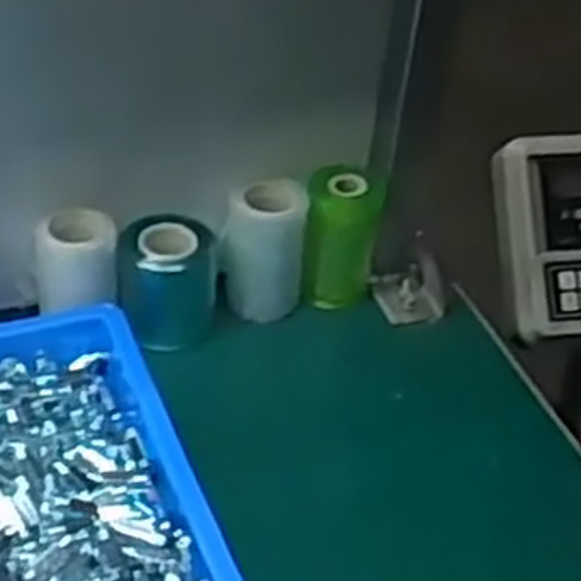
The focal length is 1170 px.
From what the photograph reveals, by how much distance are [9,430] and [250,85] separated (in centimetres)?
28.2

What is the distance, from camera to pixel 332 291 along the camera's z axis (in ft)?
2.518

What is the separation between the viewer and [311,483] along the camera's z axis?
0.730 meters

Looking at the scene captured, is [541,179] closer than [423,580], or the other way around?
[423,580]

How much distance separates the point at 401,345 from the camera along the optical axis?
0.734 meters

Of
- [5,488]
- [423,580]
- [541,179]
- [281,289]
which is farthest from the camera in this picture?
[541,179]

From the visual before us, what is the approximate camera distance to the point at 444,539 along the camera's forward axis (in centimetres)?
65.7

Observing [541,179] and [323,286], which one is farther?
[541,179]

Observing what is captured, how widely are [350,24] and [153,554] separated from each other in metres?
0.364

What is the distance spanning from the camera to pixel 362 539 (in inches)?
27.53

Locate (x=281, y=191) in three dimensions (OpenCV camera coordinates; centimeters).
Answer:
(-0.6, -6.1, 72.8)

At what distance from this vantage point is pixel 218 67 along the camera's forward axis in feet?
2.445

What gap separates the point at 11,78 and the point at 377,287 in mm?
272

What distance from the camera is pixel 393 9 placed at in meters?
0.700

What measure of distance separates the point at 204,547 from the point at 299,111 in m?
0.334

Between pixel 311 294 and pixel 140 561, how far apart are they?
27.2 centimetres

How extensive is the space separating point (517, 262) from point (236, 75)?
14.15 inches

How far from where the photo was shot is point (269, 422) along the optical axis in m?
0.760

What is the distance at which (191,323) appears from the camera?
729mm

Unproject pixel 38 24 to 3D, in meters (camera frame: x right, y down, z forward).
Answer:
(-0.144, -0.151, 0.674)

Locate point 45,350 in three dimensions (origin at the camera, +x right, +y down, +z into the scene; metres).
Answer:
(-0.141, 0.035, 0.673)

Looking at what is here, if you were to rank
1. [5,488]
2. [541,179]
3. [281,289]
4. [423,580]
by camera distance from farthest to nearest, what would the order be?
[541,179] → [281,289] → [423,580] → [5,488]

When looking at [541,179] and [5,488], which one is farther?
[541,179]
